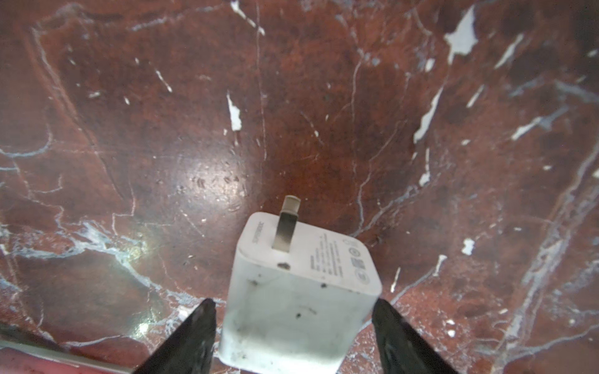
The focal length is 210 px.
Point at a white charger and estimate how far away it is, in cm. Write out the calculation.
Position in the image: (306, 287)
Endpoints: (231, 277), (374, 302)
Apparent span = √((374 - 231)² + (302 - 277)²) = 145 px
Real span ≈ 5.2 cm
Distance = focal length × real span / apparent span = 210 × 5.2 / 145 = 7.5 cm
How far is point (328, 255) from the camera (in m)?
0.08
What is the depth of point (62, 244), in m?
0.12
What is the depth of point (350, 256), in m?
0.09
